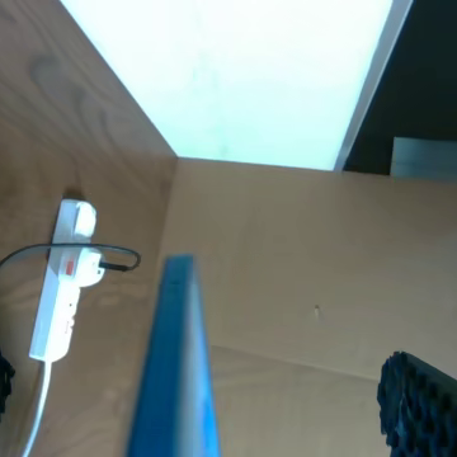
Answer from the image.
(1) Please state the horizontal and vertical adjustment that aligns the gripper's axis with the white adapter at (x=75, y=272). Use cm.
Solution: left: 14.8 cm / down: 19.8 cm
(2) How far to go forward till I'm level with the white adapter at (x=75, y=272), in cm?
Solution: about 35.9 cm
